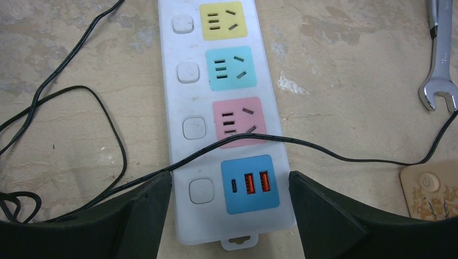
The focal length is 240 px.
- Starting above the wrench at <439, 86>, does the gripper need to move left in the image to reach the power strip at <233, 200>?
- yes
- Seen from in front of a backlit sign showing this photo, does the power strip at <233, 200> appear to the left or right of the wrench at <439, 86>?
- left
